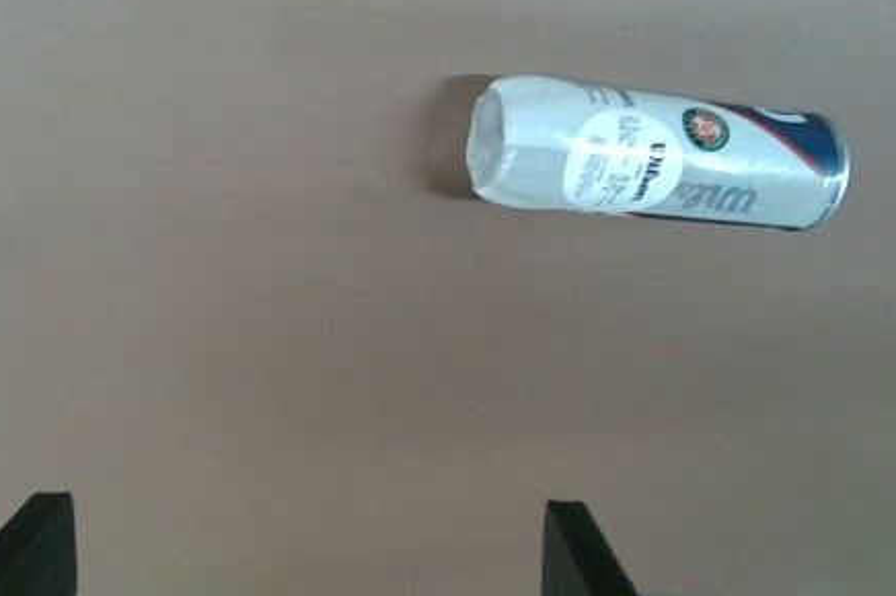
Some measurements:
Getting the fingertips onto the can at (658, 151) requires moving 17.2 centimetres to the right, 9.0 centimetres up and 27.8 centimetres forward.
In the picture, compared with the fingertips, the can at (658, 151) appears higher.
